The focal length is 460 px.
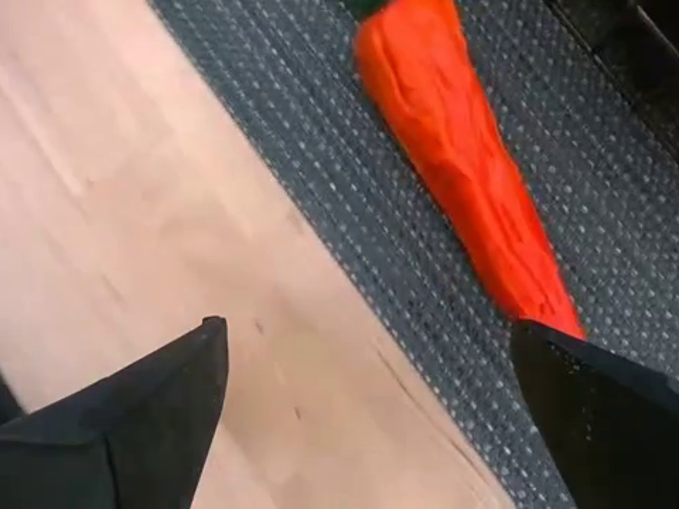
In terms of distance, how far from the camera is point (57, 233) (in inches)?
6.90

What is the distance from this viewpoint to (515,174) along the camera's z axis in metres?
0.158

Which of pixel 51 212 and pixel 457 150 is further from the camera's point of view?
pixel 51 212

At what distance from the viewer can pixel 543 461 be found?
0.171 m

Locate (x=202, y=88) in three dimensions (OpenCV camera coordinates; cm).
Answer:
(-5.5, -6.7, 18.5)

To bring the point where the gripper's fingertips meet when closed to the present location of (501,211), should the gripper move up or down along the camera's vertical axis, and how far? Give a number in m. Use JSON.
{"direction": "up", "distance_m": 0.034}

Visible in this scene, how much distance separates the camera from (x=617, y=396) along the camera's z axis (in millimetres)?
73

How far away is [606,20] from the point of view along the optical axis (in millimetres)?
187

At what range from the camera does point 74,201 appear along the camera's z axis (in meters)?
0.177

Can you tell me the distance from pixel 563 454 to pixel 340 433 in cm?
9.6

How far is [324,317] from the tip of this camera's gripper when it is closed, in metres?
0.067

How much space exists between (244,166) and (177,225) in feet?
0.114

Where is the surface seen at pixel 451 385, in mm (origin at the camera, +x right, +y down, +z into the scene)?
(42, 49, 173)

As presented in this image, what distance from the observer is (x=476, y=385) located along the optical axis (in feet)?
0.570

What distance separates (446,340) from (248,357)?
75mm

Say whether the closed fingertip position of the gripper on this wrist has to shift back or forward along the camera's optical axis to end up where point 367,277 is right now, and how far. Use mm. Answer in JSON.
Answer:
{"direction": "forward", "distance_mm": 68}

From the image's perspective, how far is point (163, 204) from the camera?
0.584 feet

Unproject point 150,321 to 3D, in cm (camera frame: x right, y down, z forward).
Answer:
(-7.2, 2.5, 17.2)

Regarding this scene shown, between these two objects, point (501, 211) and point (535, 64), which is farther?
point (535, 64)

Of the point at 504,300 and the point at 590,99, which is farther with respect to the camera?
the point at 590,99

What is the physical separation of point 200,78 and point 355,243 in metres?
0.092

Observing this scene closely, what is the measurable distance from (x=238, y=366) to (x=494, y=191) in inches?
4.39

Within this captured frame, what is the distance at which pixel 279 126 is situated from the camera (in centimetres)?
18.4

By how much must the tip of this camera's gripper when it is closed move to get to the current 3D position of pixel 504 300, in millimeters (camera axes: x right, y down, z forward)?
(49, -3, 51)

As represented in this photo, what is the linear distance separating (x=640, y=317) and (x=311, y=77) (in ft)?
0.530
